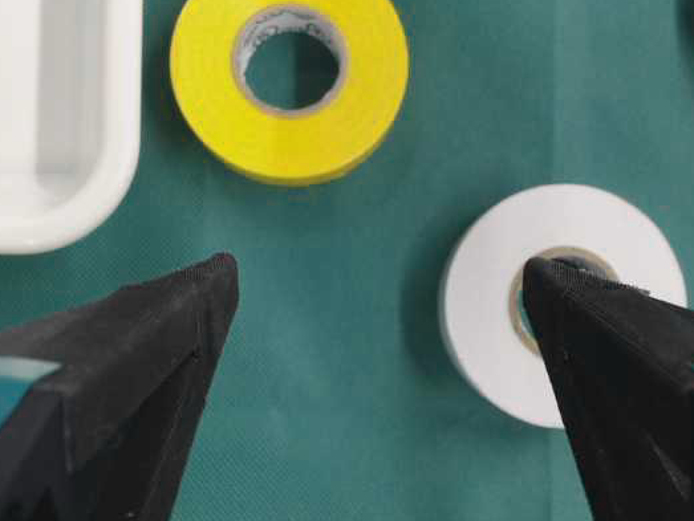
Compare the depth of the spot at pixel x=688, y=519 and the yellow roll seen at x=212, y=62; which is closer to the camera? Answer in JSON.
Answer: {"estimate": "spot at pixel x=688, y=519"}
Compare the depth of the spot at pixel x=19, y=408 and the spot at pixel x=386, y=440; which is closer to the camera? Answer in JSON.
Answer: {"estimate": "spot at pixel x=19, y=408"}
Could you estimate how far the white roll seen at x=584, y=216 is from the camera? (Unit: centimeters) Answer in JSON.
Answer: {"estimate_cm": 26.2}
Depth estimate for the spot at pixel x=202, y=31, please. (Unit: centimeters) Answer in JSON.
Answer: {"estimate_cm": 25.9}
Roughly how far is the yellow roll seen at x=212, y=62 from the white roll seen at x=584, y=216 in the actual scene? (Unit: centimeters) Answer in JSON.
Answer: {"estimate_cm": 12.4}
